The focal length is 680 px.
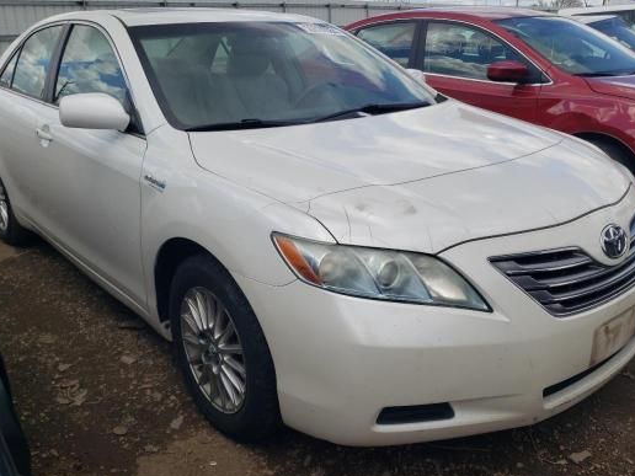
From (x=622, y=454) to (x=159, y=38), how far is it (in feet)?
8.48

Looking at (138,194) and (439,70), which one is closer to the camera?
(138,194)

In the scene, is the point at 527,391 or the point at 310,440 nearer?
the point at 527,391

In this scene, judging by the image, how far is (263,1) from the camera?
2138 centimetres

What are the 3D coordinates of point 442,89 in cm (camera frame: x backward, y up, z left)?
(-568, 123, -104)

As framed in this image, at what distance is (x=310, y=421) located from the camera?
2.12 m

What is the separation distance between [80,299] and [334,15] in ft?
68.5

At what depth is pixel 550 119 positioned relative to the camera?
199 inches

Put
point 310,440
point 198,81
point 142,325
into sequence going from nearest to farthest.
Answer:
1. point 310,440
2. point 198,81
3. point 142,325

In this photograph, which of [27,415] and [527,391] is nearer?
[527,391]

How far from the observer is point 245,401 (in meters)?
2.31

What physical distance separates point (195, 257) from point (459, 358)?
1.01m

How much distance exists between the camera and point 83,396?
2874 millimetres

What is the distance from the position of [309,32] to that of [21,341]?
2.16 metres

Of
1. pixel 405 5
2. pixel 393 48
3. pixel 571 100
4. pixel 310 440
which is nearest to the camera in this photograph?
pixel 310 440

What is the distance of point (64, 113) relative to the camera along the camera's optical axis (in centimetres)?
278

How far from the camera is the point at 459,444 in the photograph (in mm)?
2465

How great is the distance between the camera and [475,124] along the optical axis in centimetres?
309

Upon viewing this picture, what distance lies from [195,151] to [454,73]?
367 centimetres

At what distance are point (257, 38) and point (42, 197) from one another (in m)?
1.49

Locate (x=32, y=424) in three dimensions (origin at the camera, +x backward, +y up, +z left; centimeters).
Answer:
(-268, -74, 113)

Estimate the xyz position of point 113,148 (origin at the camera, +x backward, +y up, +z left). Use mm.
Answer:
(-2928, 386, 875)

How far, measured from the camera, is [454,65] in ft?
18.7
